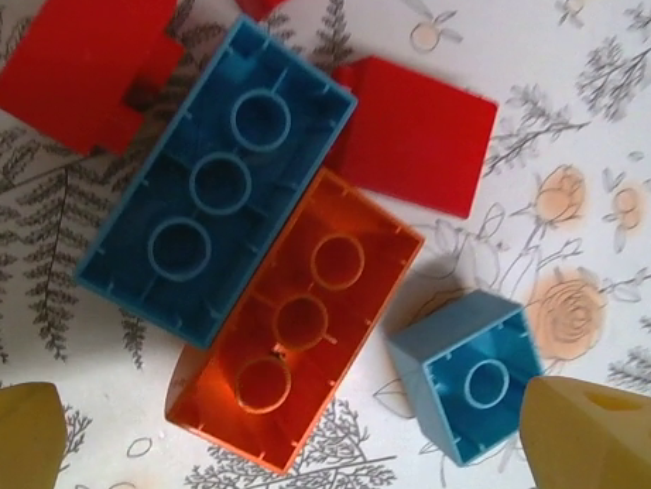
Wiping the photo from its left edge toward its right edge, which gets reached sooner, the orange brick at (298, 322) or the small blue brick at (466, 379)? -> the orange brick
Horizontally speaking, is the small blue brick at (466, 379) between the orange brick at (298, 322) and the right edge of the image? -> yes
